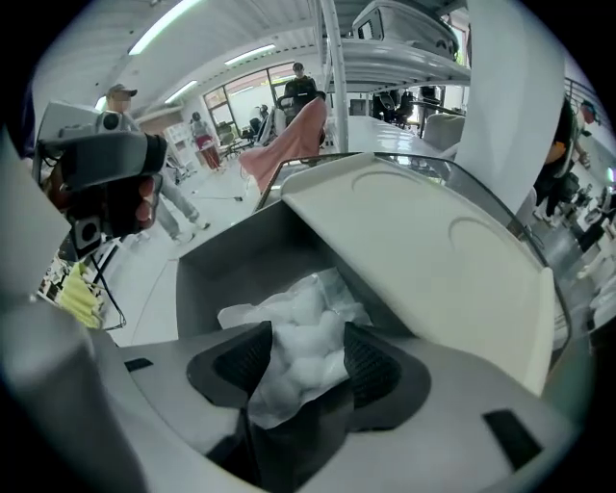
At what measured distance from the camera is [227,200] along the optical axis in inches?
65.69

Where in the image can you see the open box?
(226, 259)

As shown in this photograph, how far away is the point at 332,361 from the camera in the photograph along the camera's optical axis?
0.289 feet

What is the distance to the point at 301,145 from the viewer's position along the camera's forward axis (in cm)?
86.2

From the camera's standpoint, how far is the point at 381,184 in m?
0.132

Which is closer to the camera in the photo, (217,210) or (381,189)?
(381,189)

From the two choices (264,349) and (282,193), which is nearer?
(264,349)

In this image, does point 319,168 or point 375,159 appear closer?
point 319,168

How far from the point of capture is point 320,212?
0.117m

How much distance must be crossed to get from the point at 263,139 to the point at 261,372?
48.77 inches

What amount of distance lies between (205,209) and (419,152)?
7.228ft

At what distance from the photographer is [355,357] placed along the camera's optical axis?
74 millimetres

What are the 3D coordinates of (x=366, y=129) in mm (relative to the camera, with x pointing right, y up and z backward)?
(412, 867, -840)

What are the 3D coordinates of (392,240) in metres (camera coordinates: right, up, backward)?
(0.057, 0.006, -0.092)

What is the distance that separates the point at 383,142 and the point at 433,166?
1.359 feet

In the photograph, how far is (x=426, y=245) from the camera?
0.278 ft

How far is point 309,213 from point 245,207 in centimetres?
160.6

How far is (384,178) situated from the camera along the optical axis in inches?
5.45
